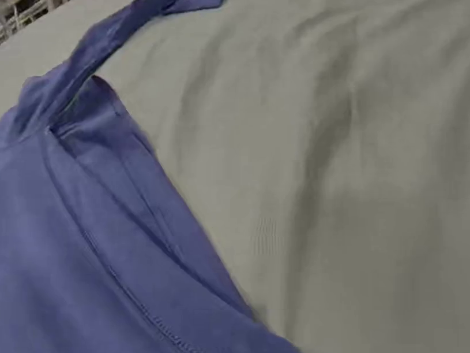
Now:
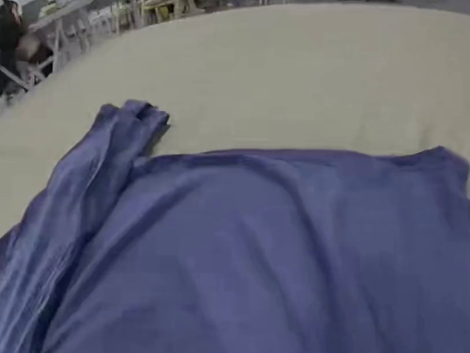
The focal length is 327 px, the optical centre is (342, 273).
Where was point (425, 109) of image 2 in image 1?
[238, 10]
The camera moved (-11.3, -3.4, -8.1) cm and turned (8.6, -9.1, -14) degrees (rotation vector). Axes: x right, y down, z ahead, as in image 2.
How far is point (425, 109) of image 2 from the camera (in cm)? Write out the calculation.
In image 1: (238, 10)
Lens distortion: too large to triangulate
Estimated depth: about 40.6 cm
